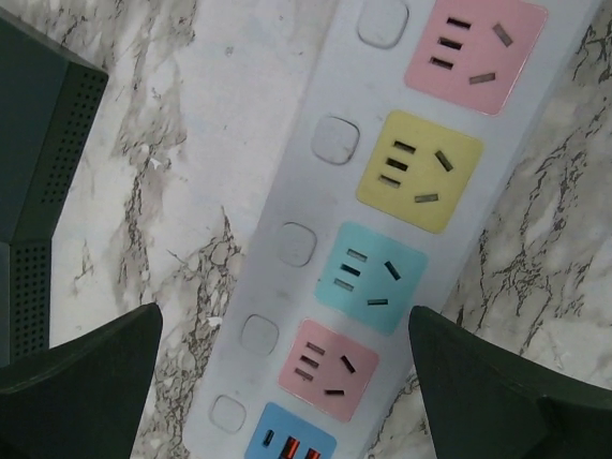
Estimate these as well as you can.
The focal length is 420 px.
Input: Which vertical line of a 3x3 composition grid lies farther from the black perforated box at column 21, row 193: right or left?
Output: Right.
Input: If you were aiming the camera, would you swing it left or right to put the black perforated box at column 21, row 193 dead centre?
Output: Left.
